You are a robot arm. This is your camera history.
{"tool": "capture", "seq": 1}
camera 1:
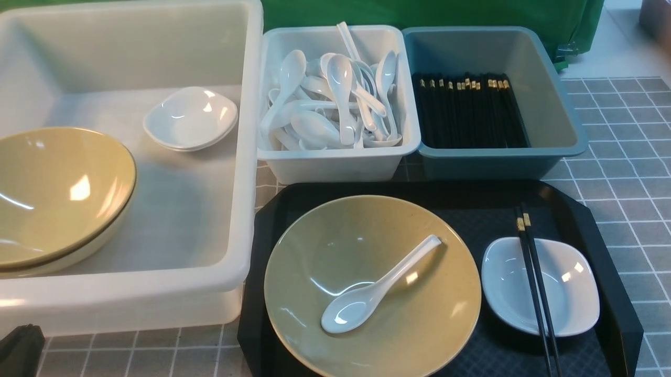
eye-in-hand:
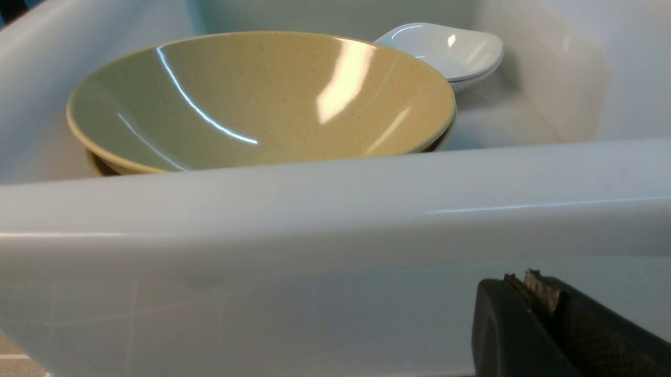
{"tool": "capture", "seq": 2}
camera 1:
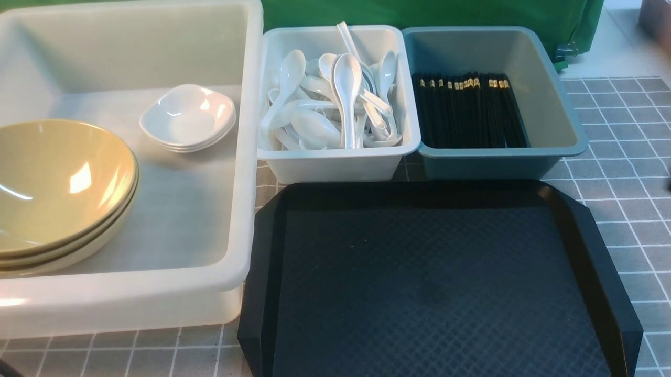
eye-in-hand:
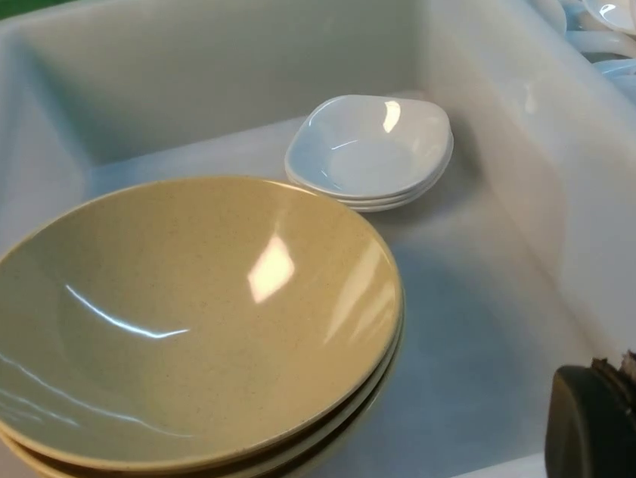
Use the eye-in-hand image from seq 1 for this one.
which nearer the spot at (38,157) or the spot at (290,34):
The spot at (38,157)
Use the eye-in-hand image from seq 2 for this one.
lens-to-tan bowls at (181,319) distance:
0.442 m
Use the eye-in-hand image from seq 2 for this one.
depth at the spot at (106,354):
0.412 m
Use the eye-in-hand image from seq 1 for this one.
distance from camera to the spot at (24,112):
0.230 m
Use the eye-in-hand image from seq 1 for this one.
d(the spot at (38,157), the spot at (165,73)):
0.116 m
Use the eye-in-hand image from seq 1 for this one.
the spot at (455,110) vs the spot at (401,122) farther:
The spot at (401,122)
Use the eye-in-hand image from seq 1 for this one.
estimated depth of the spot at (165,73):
0.327 m
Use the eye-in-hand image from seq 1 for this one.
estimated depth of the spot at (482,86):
0.493 m
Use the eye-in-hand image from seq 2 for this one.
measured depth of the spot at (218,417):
0.395 m
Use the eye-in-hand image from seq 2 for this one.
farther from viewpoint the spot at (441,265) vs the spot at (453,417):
The spot at (441,265)
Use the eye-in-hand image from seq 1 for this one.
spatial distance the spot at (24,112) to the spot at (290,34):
0.203 m
